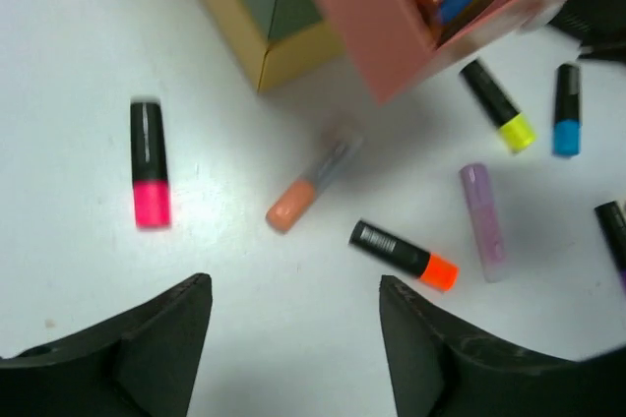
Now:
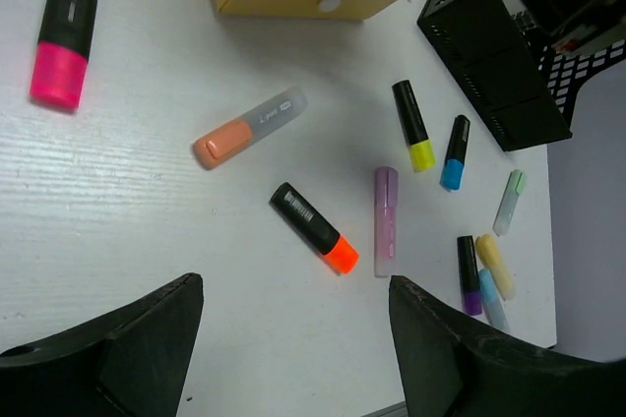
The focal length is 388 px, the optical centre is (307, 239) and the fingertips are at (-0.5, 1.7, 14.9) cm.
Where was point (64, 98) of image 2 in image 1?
[159, 220]
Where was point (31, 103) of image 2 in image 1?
[141, 232]
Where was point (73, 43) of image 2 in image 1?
[155, 174]
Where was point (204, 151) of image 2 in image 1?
[276, 219]
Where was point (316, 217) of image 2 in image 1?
[399, 245]
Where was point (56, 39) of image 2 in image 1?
[144, 177]
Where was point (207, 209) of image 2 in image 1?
[292, 268]
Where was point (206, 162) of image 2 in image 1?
[280, 227]
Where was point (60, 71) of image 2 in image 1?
[152, 199]
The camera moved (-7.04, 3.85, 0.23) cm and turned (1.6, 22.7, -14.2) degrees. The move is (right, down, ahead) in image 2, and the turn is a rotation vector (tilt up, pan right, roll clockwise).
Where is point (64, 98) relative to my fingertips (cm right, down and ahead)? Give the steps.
In image 1: (159, 220)
Lens distortion: small
Corrected for the turn = (159, 220) rotated by (-1.6, -22.7, 14.2) degrees = (-48, 159)
Disparity in x = -48 − 64 = -112 px
Pixels from centre = -48 − 307 = -355 px
Depth = (focal length × move right − pixels from centre × move ahead) ÷ disparity = (388 × (-7.04) − (-355) × 0.23) ÷ (-112) = (-2731.52 − (-81.65)) ÷ (-112) = -2649.87 ÷ (-112) = 23.7 cm
Right of the camera ≈ -15.1 cm
Down from the camera ≈ -8.8 cm
Offset = (right, down, depth) − fingertips = (-15.1, -8.8, 23.7) − (-0.5, 1.7, 14.9) = (-14.6, -10.5, 8.8) cm
Between the fingers? no
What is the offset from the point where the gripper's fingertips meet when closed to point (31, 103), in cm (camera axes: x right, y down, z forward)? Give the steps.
In image 1: (141, 232)
Lens distortion: small
Corrected for the turn = (141, 232) rotated by (-1.6, -22.7, 14.2) degrees = (-82, 166)
Disparity in x = -82 − 31 = -113 px
Pixels from centre = -82 − 307 = -389 px
Depth = (focal length × move right − pixels from centre × move ahead) ÷ disparity = (388 × (-7.04) − (-389) × 0.23) ÷ (-113) = (-2731.52 − (-89.47)) ÷ (-113) = -2642.05 ÷ (-113) = 23.4 cm
Right of the camera ≈ -16.9 cm
Down from the camera ≈ -8.3 cm
Offset = (right, down, depth) − fingertips = (-16.9, -8.3, 23.4) − (-0.5, 1.7, 14.9) = (-16.4, -10.0, 8.5) cm
Between the fingers? no
